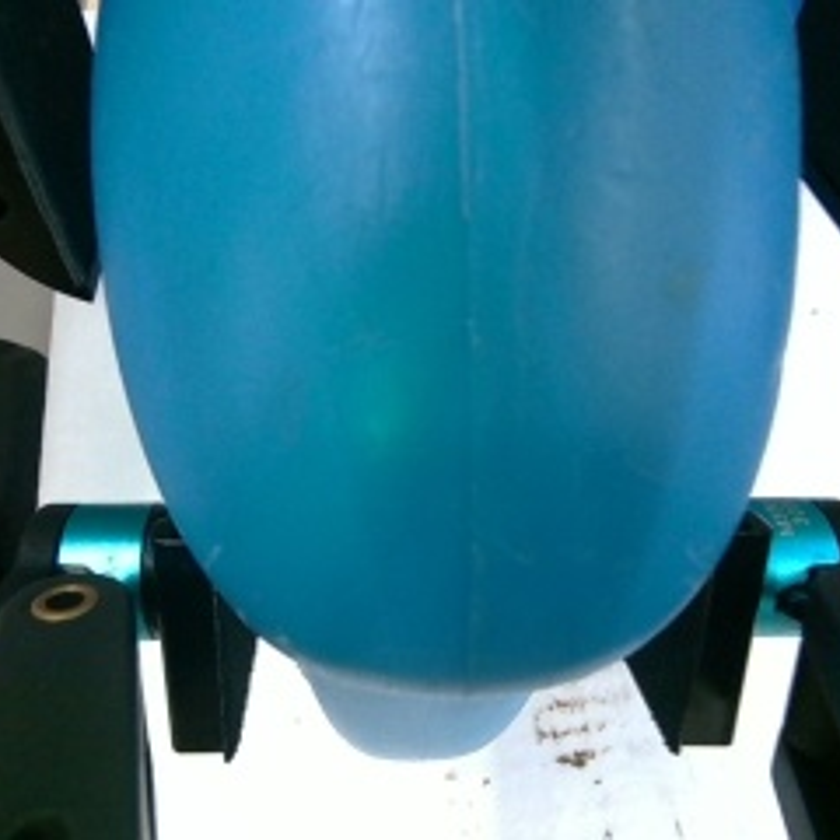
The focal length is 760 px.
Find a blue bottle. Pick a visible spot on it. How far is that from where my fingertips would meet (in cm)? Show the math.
Where the fingertips would meet: pixel (405, 463), depth ≈ 11.2 cm
Blue bottle: pixel (446, 201), depth ≈ 4.7 cm
Forward = object depth - fingertip depth = 4.7 - 11.2 = -6.5 cm
Right of the fingertips ≈ -0.3 cm
Down from the fingertips ≈ -2.0 cm
Distance = √(forward² + right² + down²) = √((-6.5)² + (-0.3)² + (-2.0)²) = 6.8 cm
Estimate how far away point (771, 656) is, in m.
0.339
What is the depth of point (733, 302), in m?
0.052
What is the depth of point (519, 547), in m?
0.055
